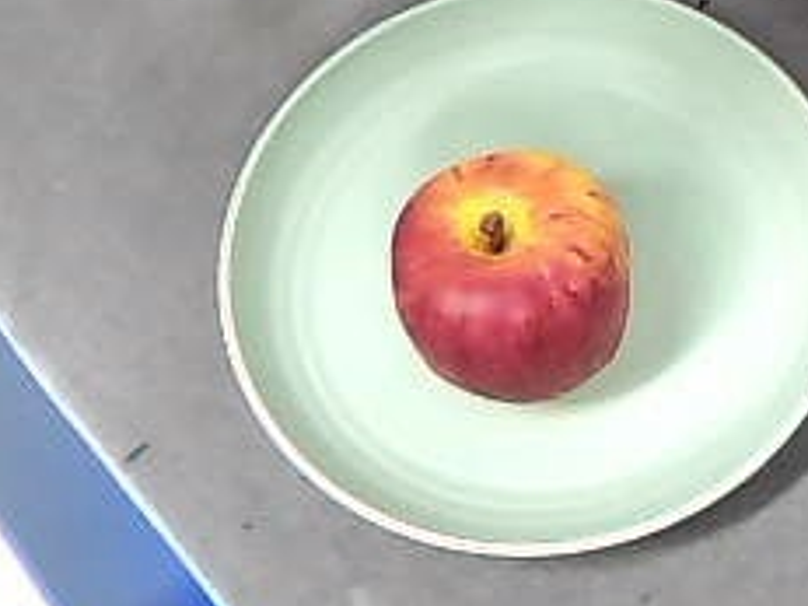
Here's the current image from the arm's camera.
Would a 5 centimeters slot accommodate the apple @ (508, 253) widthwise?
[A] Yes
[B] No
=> [B]
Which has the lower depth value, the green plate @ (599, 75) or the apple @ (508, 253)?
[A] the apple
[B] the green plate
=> [A]
